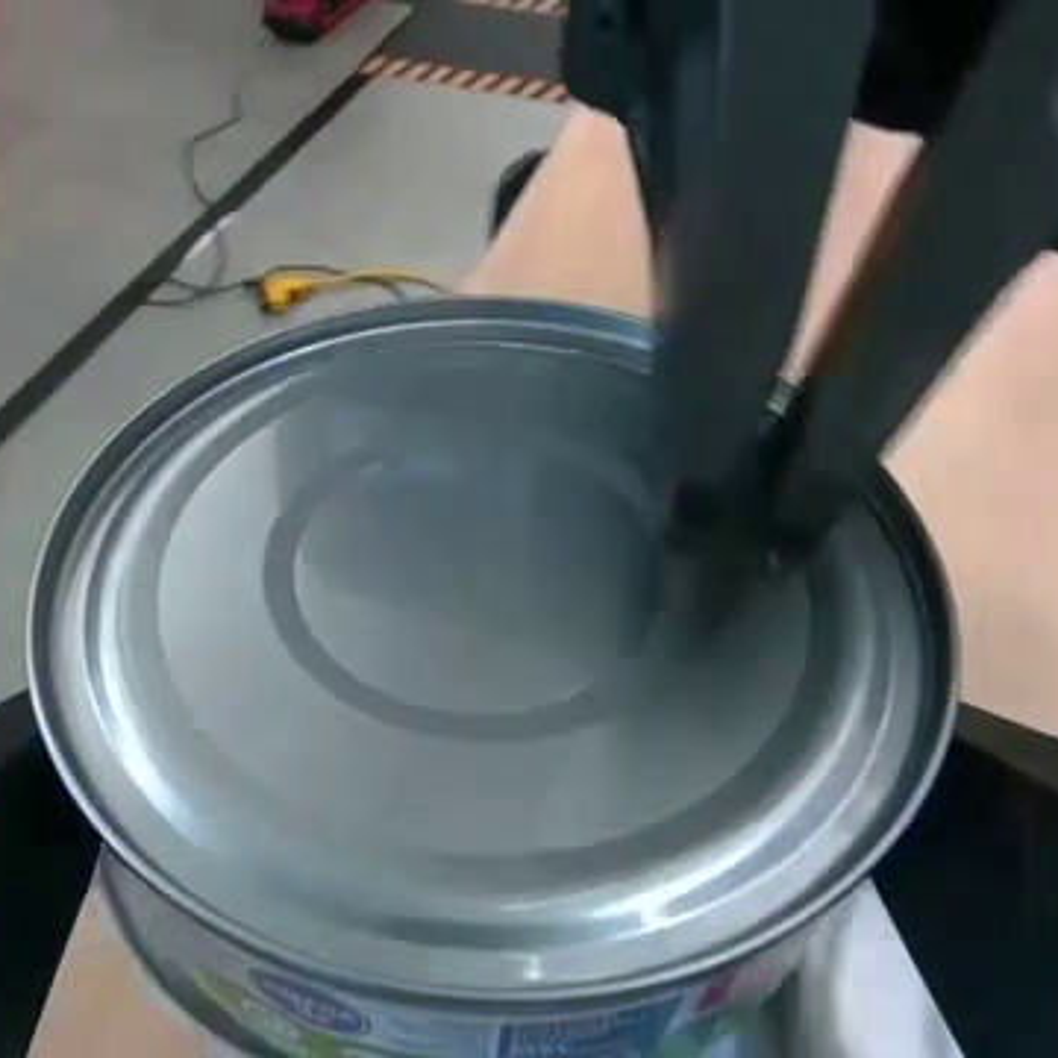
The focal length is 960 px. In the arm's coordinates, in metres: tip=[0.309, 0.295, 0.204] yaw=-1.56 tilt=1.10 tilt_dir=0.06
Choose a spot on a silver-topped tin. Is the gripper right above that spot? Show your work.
Silver-topped tin: pixel (486, 662)
Going straight down, the gripper lands at: (478, 704)
Error right in the image ≈ 0.000 m
Error up in the image ≈ -0.010 m, after correcting for the viewing angle (in raw pixels, the point is above the landing spot)
Image right, in the arm's axes = (cos(yaw), sin(yaw)) = (cos(-1.56), sin(-1.56)) = (0.011, -1.000)
Image up, in the arm's axes = (-sin(yaw), cos(yaw)) = (1.000, 0.011)
Move = error right * image right + error up * image up = 0.000 * (0.011, -1.000) + (-0.010) * (1.000, 0.011) = (-0.010, 0.000) m
New position = tip + move = (0.309, 0.295) + (-0.010, 0.000) = (0.299, 0.295) m
Distance to move = sqrt((-0.010)^2 + 0.000^2) = 0.010 m
Lined up (within 0.02 m)? 0.010 < 0.02, so yes
